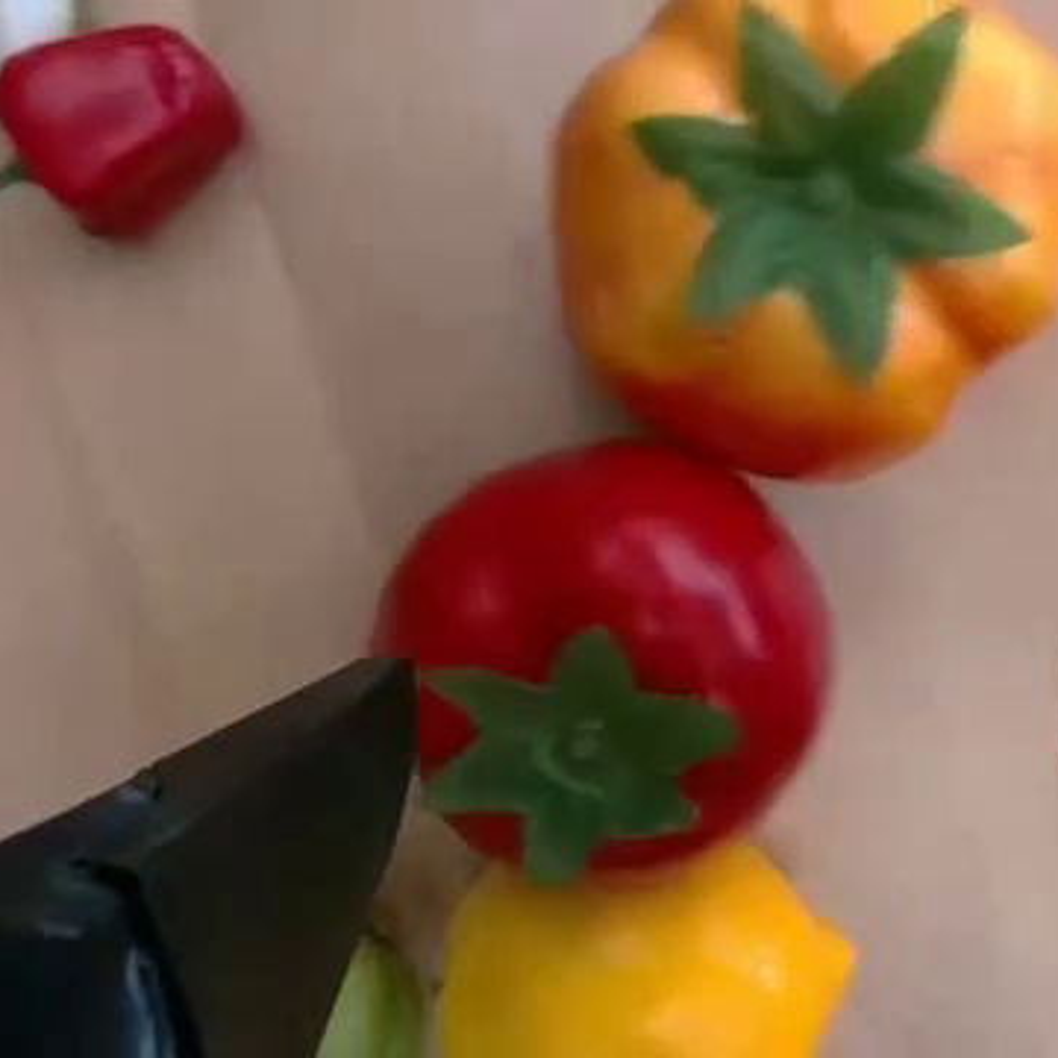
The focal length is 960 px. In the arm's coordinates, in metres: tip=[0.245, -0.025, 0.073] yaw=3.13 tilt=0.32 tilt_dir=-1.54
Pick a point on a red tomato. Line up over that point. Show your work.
Red tomato: pixel (595, 662)
Spot straight below the gripper: (730, 661)
Error right in the image ≈ -0.018 m
Error up in the image ≈ 0.000 m
Image right, in the arm's axes = (cos(yaw), sin(yaw)) = (cos(3.13), sin(3.13)) = (-1.000, 0.012)
Image up, in the arm's axes = (-sin(yaw), cos(yaw)) = (-0.012, -1.000)
Move = error right · image right + error up · image up = -0.018 · (-1.000, 0.012) + 0.000 · (-0.012, -1.000) = (0.018, 0.000) m
Target = tip + move = (0.245, -0.025) + (0.018, 0.000) = (0.263, -0.025) m
Length of the move = √(0.018² + 0.000²) = 0.018 m
Lined up before moving (within 0.02 m)? 0.018 < 0.02, so yes
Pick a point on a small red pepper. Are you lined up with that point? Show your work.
Small red pepper: pixel (113, 124)
Spot straight below the gripper: (730, 661)
Error right in the image ≈ -0.102 m
Error up in the image ≈ 0.084 m
Image right, in the arm's axes = (cos(yaw), sin(yaw)) = (cos(3.13), sin(3.13)) = (-1.000, 0.012)
Image up, in the arm's axes = (-sin(yaw), cos(yaw)) = (-0.012, -1.000)
Move = error right · image right + error up · image up = -0.102 · (-1.000, 0.012) + 0.084 · (-0.012, -1.000) = (0.101, -0.085) m
Target = tip + move = (0.245, -0.025) + (0.101, -0.085) = (0.346, -0.110) m
Length of the move = √(0.101² + (-0.085)²) = 0.132 m
Lined up (within 0.02 m)? 0.132 ≥ 0.02, so no
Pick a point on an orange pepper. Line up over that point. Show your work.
Orange pepper: pixel (818, 218)
Spot straight below the gripper: (730, 661)
Error right in the image ≈ 0.010 m
Error up in the image ≈ 0.059 m
Image right, in the arm's axes = (cos(yaw), sin(yaw)) = (cos(3.13), sin(3.13)) = (-1.000, 0.012)
Image up, in the arm's axes = (-sin(yaw), cos(yaw)) = (-0.012, -1.000)
Move = error right · image right + error up · image up = 0.010 · (-1.000, 0.012) + 0.059 · (-0.012, -1.000) = (-0.011, -0.059) m
Target = tip + move = (0.245, -0.025) + (-0.011, -0.059) = (0.234, -0.084) m
Length of the move = √((-0.011)² + (-0.059)²) = 0.060 m
Lined up before moving (within 0.02 m)? 0.060 ≥ 0.02, so no
